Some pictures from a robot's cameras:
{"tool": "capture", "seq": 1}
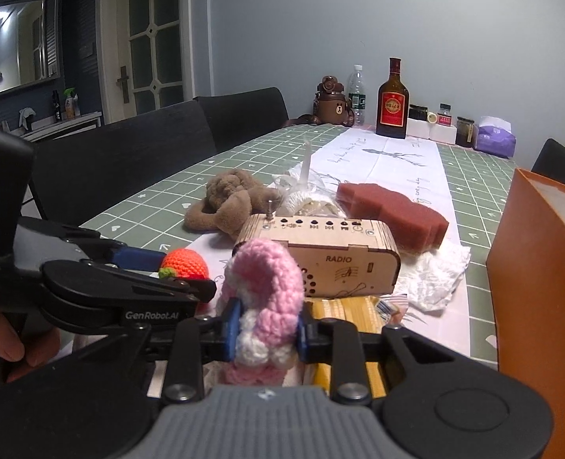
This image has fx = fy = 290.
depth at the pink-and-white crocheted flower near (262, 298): 0.124 metres.
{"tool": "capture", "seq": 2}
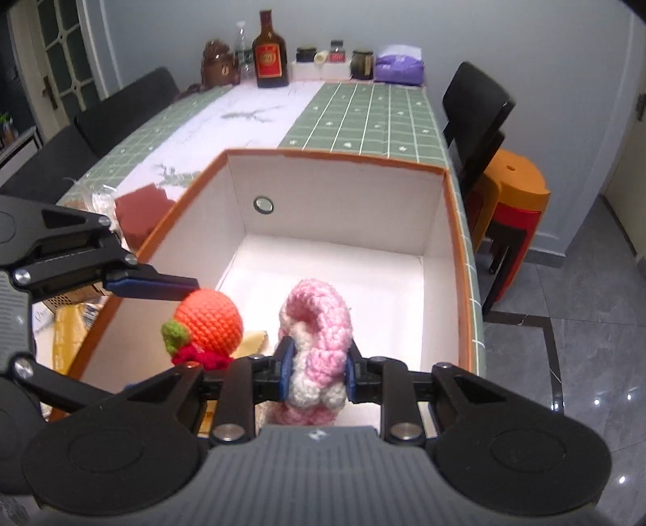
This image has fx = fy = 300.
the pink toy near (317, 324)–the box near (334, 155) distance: 0.183 metres.
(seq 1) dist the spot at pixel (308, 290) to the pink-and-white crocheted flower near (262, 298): 0.087 metres.
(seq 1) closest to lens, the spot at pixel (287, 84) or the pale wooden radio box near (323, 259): The pale wooden radio box near (323, 259).
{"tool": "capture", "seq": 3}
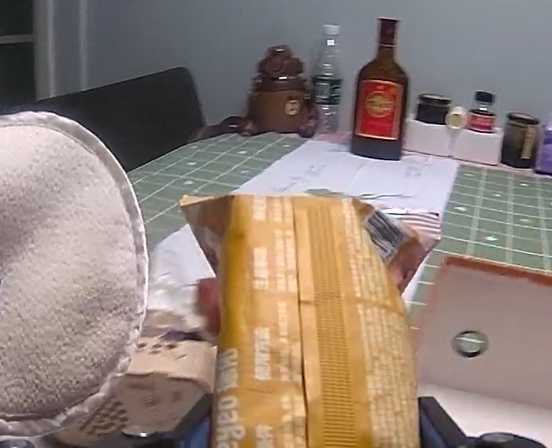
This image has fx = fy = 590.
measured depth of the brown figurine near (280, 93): 1.168 metres.
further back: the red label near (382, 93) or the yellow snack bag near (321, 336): The red label.
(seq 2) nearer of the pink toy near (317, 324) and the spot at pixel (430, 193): The pink toy near (317, 324).
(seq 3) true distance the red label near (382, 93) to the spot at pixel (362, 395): 0.952 metres.
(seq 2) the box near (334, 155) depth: 0.256 metres.
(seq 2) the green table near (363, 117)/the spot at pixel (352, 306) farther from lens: The green table near (363, 117).
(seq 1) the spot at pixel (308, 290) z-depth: 0.206 metres.
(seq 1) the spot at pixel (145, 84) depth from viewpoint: 1.493 metres.
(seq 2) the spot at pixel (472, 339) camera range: 0.144 metres.
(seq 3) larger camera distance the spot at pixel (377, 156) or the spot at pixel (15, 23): The spot at pixel (15, 23).
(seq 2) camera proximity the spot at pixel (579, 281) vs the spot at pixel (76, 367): The spot at pixel (76, 367).
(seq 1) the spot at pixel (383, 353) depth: 0.083 metres.
